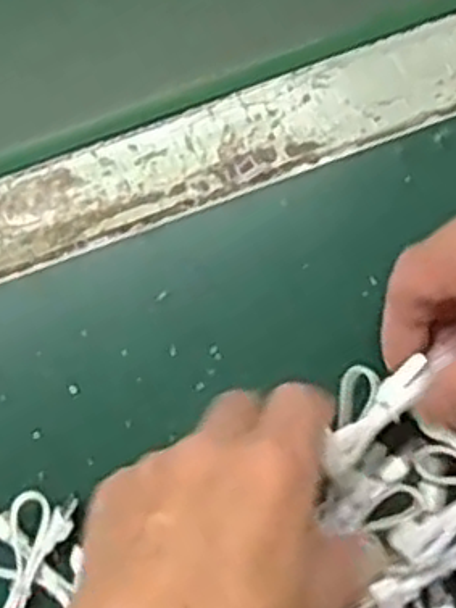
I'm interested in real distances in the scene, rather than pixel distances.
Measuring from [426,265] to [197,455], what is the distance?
9.5cm

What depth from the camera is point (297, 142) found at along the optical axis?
1.281ft

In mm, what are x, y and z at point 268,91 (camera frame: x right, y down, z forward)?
(17, -90, 394)

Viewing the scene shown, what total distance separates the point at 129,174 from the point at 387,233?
0.354 feet

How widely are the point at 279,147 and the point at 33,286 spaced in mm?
116

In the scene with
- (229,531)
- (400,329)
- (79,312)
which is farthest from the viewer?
(79,312)

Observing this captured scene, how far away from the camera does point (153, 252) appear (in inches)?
14.96

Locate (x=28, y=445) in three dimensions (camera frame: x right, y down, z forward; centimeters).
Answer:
(-7.6, 5.2, 36.6)

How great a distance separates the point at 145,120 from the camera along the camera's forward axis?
0.395 meters

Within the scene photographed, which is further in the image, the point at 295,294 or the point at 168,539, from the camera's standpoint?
the point at 295,294

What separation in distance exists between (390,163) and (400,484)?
12.6 cm

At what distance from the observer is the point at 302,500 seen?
0.939 ft

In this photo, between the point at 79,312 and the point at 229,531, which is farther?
the point at 79,312

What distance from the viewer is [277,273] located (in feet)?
1.237

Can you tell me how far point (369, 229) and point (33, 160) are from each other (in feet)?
0.469

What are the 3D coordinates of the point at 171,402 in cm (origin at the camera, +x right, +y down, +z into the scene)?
(-2.2, 3.6, 36.8)

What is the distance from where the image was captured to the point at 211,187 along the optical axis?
388mm

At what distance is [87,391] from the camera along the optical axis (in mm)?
369

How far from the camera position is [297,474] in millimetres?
288

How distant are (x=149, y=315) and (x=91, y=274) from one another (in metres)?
0.028

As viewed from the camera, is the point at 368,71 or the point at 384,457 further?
the point at 368,71

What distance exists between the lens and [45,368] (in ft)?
1.216

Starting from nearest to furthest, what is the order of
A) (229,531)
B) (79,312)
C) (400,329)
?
1. (229,531)
2. (400,329)
3. (79,312)
